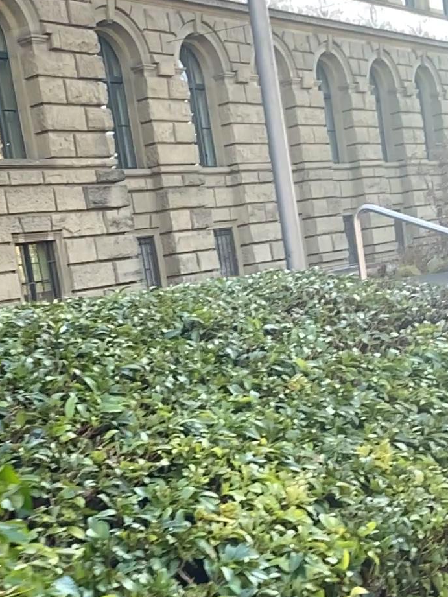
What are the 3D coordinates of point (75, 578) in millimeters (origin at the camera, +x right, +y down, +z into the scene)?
(-309, 584, 2110)

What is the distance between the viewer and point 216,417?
302 cm

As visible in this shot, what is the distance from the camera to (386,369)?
12.8 feet

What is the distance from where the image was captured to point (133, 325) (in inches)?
143

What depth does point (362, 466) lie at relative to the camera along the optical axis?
10.1 ft

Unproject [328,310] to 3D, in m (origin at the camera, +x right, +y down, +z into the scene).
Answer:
(0.44, 0.06, 4.43)

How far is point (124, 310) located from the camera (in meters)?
3.84

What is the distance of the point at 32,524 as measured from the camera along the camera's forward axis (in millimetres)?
2351

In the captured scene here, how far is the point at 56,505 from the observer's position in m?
2.37

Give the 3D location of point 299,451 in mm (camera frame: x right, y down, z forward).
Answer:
(221, 451, 3016)

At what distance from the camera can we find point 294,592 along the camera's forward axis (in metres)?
2.35

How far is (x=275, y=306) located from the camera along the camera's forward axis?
4.32 metres
